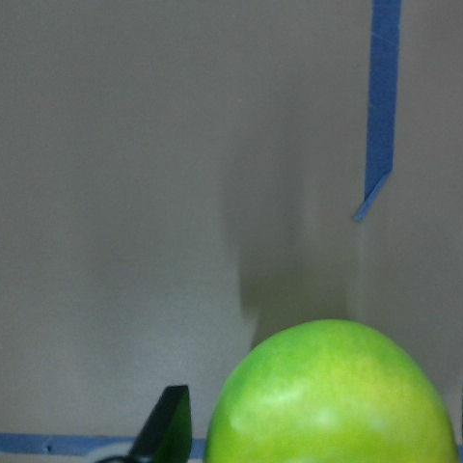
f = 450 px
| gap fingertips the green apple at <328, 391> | 0.028 meters |
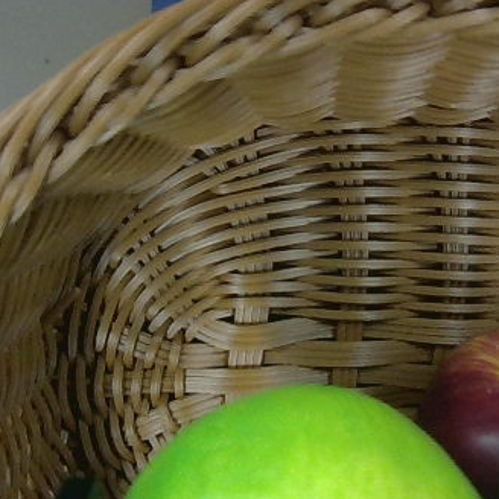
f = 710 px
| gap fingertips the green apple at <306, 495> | 0.034 meters |
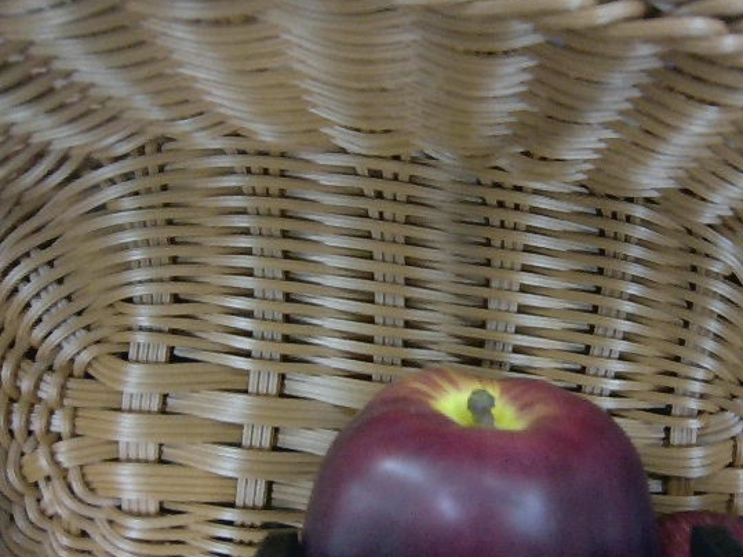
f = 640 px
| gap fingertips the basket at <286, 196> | 0.107 meters |
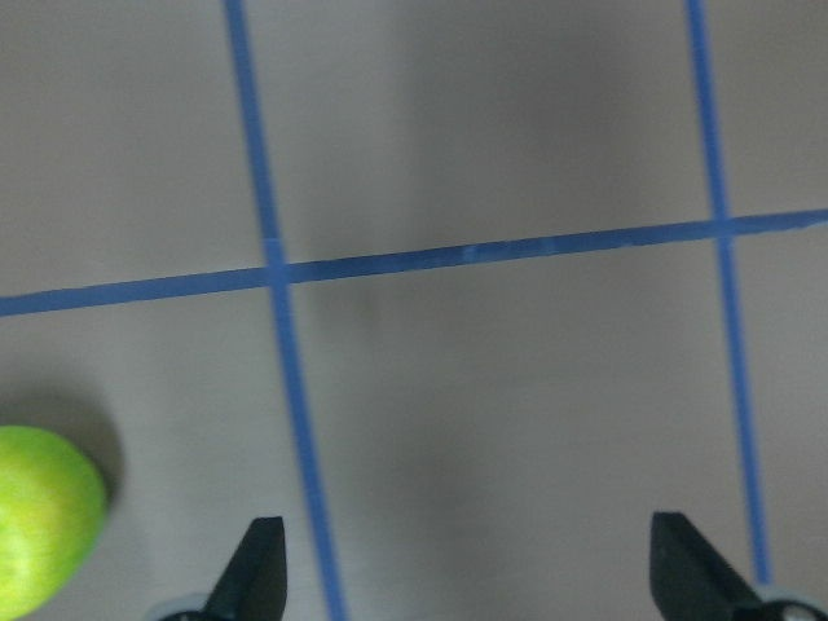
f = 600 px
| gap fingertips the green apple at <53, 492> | 0.208 meters |
